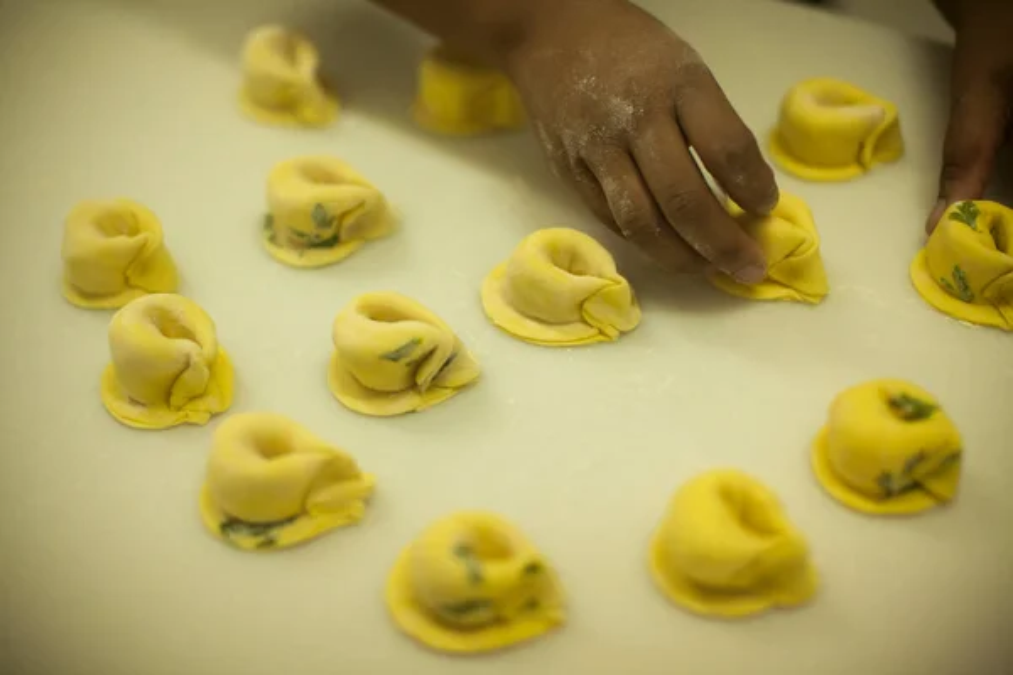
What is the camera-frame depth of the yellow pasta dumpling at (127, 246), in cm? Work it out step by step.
Edge pixels: (62, 269), (177, 270)
Actual size across the view ≈ 4.2 cm
Apparent size = √((177 - 62)² + (270 - 269)²) = 115 px
Focal length ≈ 1170 px
Distance = focal length × actual size / apparent size = 1170 × 4.2 / 115 = 42.7 cm
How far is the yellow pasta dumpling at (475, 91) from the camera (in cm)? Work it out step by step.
Edge pixels: (414, 103), (520, 103)
Actual size across the view ≈ 4.6 cm
Apparent size = 520 - 414 = 106 px
Distance = focal length × actual size / apparent size = 1170 × 4.6 / 106 = 50.8 cm
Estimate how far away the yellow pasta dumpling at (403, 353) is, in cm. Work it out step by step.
Edge pixels: (328, 368), (479, 368)
Actual size across the view ≈ 5.1 cm
Apparent size = 479 - 328 = 151 px
Distance = focal length × actual size / apparent size = 1170 × 5.1 / 151 = 39.5 cm
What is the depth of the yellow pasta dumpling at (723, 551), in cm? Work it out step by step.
Edge pixels: (649, 567), (815, 568)
Actual size across the view ≈ 5.0 cm
Apparent size = √((815 - 649)² + (568 - 567)²) = 166 px
Distance = focal length × actual size / apparent size = 1170 × 5.0 / 166 = 35.2 cm
